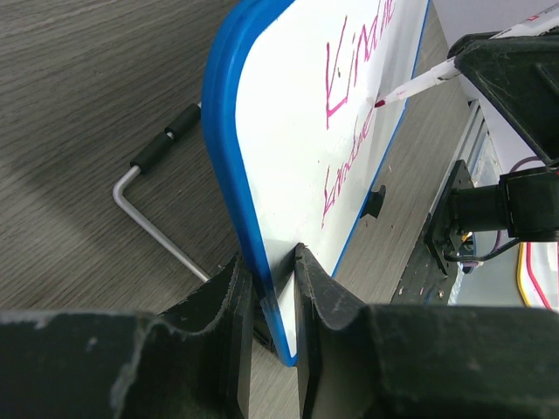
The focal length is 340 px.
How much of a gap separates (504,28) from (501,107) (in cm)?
51.6

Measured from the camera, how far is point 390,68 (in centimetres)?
21.9

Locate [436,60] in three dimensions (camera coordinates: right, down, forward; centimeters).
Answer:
(24.2, -23.4, 52.8)

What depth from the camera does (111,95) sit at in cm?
18.1

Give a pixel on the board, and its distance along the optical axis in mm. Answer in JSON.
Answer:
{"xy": [288, 157], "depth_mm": 108}

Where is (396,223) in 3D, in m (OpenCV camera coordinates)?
(0.127, 0.013, 0.377)

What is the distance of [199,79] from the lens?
221mm

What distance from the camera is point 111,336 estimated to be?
33 millimetres

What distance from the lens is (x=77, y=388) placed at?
0.096ft

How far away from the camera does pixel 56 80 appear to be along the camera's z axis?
0.16 meters

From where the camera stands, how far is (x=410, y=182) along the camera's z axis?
0.41 m

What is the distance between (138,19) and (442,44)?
1.733 ft

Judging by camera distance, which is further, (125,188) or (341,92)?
(125,188)

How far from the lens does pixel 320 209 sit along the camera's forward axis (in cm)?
16.5

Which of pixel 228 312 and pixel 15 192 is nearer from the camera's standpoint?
pixel 228 312

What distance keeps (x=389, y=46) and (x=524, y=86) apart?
74 millimetres

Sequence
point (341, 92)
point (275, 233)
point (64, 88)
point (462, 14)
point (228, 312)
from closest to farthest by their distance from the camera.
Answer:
point (228, 312), point (275, 233), point (341, 92), point (64, 88), point (462, 14)

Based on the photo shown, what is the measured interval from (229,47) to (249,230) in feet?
0.16
